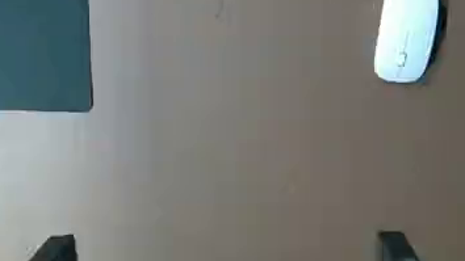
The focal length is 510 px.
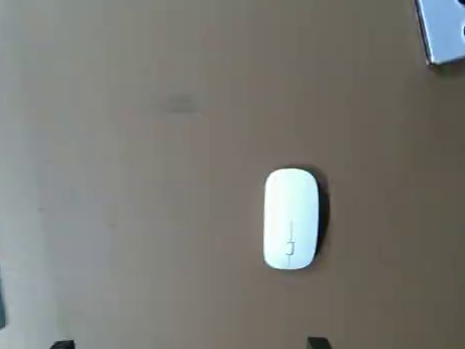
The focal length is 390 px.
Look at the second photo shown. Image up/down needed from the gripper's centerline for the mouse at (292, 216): up
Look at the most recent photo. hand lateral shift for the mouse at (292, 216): right by 3 in
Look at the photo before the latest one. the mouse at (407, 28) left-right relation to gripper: right
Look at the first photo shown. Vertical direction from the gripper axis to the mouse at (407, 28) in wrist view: up
